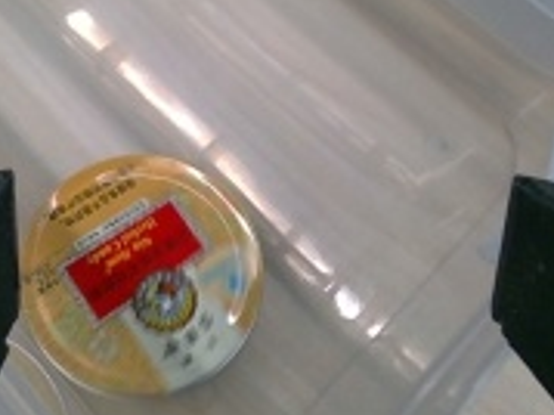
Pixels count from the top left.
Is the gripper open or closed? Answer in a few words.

It is open

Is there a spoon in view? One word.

No

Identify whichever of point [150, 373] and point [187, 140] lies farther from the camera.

Seen from the camera, of point [150, 373] and point [187, 140] the further one is point [187, 140].

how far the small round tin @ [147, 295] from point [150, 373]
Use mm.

A straight line from the small round tin @ [147, 295] to point [150, 373] would be 21 mm long.

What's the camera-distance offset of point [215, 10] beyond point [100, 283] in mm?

The extra depth of point [215, 10] over point [100, 283] is 64 mm.

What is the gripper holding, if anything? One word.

Nothing

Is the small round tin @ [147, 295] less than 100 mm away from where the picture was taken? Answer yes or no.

No.

